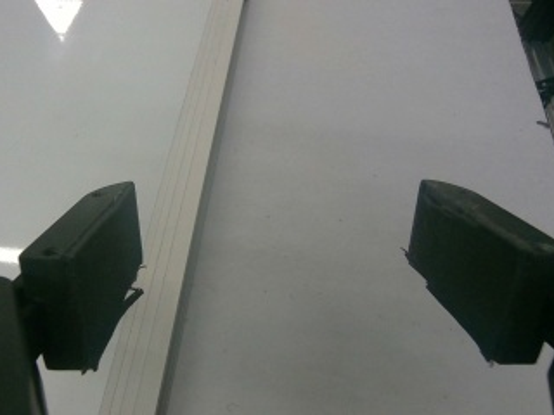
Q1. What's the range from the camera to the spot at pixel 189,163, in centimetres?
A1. about 14.8 cm

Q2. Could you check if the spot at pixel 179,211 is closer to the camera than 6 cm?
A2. nope

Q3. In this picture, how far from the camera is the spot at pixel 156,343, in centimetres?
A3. about 11.5 cm

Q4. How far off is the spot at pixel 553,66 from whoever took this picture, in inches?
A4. about 47.5 in

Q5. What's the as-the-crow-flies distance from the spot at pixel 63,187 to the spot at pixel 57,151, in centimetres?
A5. about 2.0 cm

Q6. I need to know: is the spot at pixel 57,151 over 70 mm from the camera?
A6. yep

